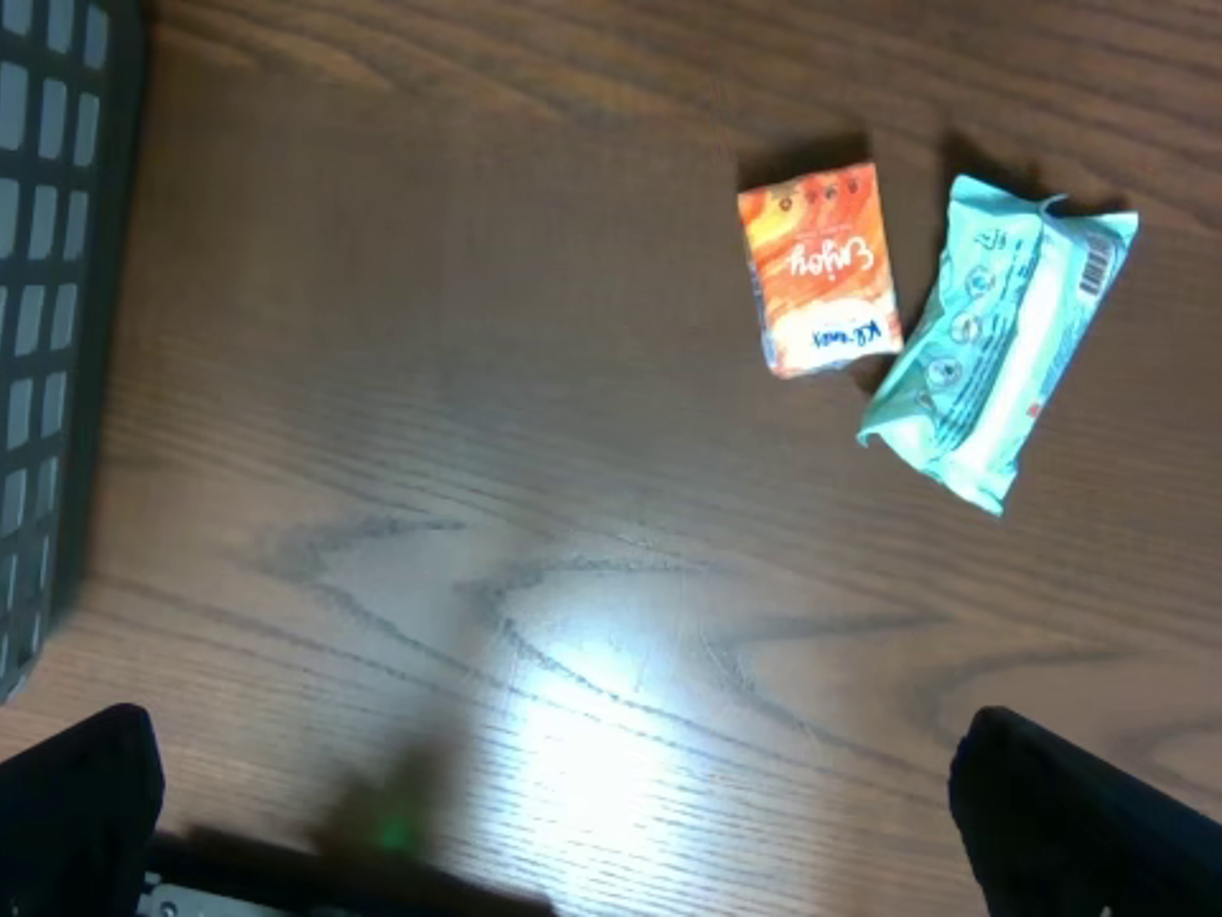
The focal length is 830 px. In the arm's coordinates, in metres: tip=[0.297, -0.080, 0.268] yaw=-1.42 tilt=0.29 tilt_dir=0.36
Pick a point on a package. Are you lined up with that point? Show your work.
Package: at (1032, 266)
Spot straight below the gripper: (591, 428)
Error right in the image ≈ 0.171 m
Error up in the image ≈ 0.070 m
Image right, in the arm's axes = (cos(yaw), sin(yaw)) = (cos(-1.42), sin(-1.42)) = (0.150, -0.989)
Image up, in the arm's axes = (-sin(yaw), cos(yaw)) = (0.989, 0.150)
Move = error right × image right + error up × image up = 0.171 × (0.150, -0.989) + 0.070 × (0.989, 0.150) = (0.095, -0.159) m
Target = tip + move = (0.297, -0.080) + (0.095, -0.159) = (0.392, -0.239) m
Length of the move = √(0.095² + (-0.159)²) = 0.185 m
Lined up (within 0.02 m)? 0.185 ≥ 0.02, so no
